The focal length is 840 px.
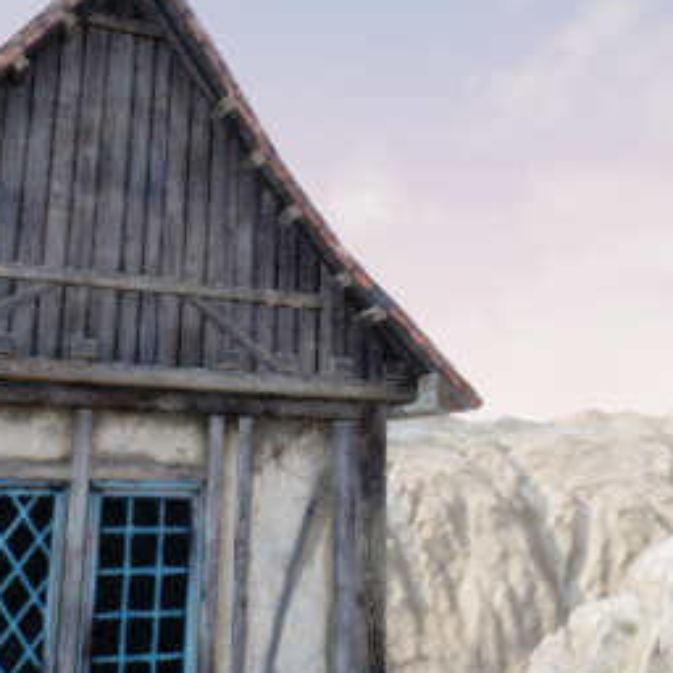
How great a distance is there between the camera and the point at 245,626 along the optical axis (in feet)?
18.0

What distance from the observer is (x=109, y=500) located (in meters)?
5.29

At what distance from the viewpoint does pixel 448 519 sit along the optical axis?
42.9 metres

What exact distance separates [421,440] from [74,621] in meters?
57.5

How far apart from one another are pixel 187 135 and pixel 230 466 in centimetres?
227

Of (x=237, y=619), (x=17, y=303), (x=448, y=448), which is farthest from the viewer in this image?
(x=448, y=448)

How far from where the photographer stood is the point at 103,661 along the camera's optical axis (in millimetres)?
5140

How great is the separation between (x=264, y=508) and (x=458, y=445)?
54904 mm

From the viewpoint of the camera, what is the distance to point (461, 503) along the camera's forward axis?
45.0 meters

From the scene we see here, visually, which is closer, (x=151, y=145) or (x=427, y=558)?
(x=151, y=145)

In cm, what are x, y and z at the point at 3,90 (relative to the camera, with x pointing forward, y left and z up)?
(521, 214, 158)

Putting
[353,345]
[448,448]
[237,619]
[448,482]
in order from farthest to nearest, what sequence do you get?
[448,448] > [448,482] > [353,345] > [237,619]

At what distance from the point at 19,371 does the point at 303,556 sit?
2234 mm

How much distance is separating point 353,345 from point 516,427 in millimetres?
68003

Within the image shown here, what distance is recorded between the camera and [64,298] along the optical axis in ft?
17.0

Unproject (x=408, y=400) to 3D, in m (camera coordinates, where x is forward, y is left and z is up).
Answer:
(6.03, -0.50, -0.44)

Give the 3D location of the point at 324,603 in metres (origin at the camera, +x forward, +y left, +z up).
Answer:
(5.77, 0.10, -1.77)

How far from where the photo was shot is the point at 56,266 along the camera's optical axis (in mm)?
5192

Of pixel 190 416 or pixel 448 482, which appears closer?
pixel 190 416

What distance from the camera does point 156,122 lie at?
5602mm

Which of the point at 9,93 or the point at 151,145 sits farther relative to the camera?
the point at 151,145

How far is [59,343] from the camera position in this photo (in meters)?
5.13

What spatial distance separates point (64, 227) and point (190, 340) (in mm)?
1081
